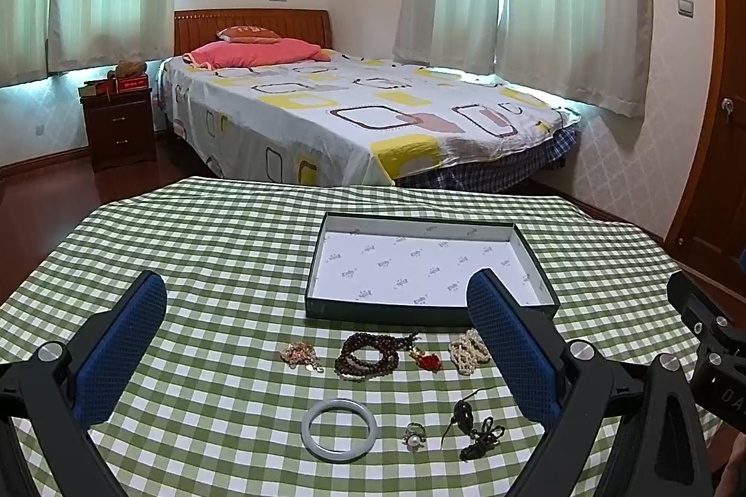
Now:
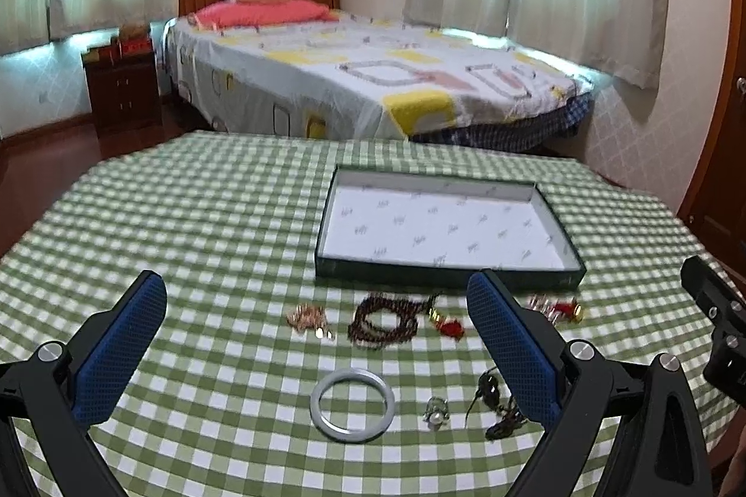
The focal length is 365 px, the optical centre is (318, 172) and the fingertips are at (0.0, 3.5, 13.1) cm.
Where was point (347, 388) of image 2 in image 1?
[334, 416]
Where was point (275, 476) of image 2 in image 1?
[271, 490]
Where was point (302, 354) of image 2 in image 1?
[294, 385]
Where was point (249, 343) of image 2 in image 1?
[246, 376]
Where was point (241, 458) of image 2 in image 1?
[240, 476]
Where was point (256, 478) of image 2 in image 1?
[254, 493]
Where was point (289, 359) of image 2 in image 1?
[282, 390]
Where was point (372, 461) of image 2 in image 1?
[357, 478]
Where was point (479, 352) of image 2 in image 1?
[455, 382]
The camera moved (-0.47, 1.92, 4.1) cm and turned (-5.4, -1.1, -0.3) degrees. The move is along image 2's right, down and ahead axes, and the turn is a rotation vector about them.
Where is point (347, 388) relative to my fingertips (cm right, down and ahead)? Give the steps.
In image 1: (334, 416)
Lens distortion: too large to triangulate
Depth by eye ≈ 26.9 cm
Right of the camera ≈ 2.5 cm
Down from the camera ≈ 18.4 cm
From the fingertips = (right, down, depth) - fingertips = (2.5, 18.4, 26.9) - (0.0, 3.5, 13.1) = (2.5, 14.9, 13.8) cm
Would the fingertips close on that exact spot? no
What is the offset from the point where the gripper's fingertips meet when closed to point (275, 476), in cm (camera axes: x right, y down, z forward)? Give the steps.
In image 1: (271, 490)
Lens distortion: too large to triangulate
Depth by eye ≈ 19.5 cm
Right of the camera ≈ -3.1 cm
Down from the camera ≈ 22.1 cm
From the fingertips = (right, down, depth) - fingertips = (-3.1, 22.1, 19.5) - (0.0, 3.5, 13.1) = (-3.1, 18.6, 6.4) cm
Would the fingertips close on that exact spot? no
